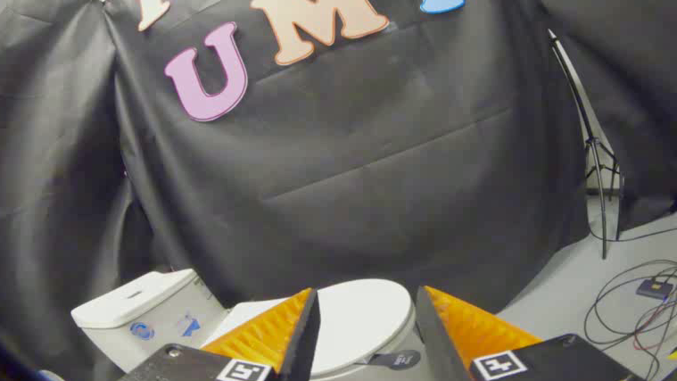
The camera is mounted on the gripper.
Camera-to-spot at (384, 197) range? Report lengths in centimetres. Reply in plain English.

In camera coordinates, the spot at (384, 197) has a depth of 70.0 cm.

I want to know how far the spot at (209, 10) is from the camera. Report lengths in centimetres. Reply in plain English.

The spot at (209, 10) is at a depth of 72.8 cm.

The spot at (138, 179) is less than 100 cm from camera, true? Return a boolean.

True

